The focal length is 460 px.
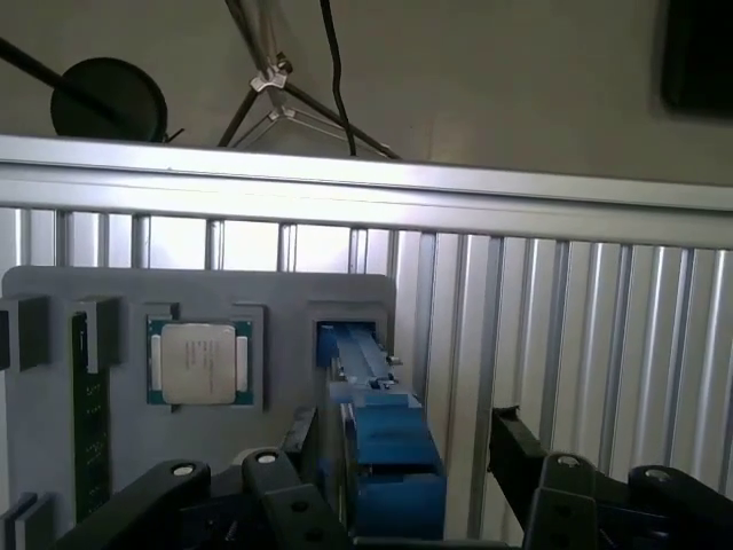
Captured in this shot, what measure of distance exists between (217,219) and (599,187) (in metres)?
0.224

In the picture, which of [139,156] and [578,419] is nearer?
[139,156]

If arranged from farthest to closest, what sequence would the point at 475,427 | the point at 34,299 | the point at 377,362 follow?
the point at 475,427
the point at 34,299
the point at 377,362

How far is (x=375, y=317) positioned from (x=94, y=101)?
3.008 feet

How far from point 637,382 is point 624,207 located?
0.355ft

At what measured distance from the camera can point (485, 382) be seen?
27.1 cm

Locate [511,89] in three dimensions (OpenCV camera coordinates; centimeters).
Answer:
(34.5, -45.4, 107.0)

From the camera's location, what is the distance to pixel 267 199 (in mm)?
253

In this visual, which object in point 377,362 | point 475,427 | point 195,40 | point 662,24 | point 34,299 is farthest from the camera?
point 662,24

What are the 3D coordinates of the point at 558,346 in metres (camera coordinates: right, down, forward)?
(0.117, 0.040, 0.274)

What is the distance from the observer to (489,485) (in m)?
0.274

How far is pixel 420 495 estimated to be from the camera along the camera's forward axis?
11.3cm

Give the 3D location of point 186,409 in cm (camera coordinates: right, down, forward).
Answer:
(-9.9, 7.0, 24.8)

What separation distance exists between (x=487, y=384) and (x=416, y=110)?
0.907m

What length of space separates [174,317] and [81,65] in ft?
3.142

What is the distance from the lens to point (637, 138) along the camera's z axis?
109.3 centimetres

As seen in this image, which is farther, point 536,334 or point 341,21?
point 341,21

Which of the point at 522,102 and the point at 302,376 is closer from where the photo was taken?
the point at 302,376

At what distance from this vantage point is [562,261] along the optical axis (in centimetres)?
27.2

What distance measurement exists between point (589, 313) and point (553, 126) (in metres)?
0.947

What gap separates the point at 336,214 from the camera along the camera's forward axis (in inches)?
10.13

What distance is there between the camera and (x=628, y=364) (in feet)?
0.916

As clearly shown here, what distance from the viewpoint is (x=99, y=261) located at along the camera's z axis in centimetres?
24.6
